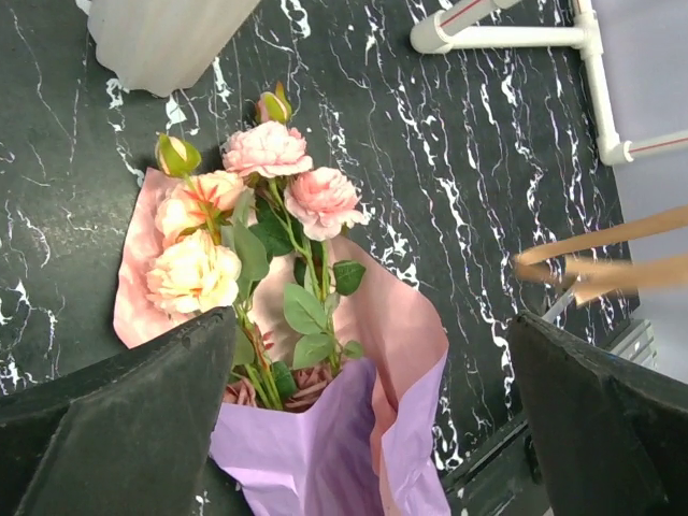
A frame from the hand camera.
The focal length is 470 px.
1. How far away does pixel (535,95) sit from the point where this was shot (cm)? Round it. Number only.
65
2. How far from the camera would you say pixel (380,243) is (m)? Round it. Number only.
0.49
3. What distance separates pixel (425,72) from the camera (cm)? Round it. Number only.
54
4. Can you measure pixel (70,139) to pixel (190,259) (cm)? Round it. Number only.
13
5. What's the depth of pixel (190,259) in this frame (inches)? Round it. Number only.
13
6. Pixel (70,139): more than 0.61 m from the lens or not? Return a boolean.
false
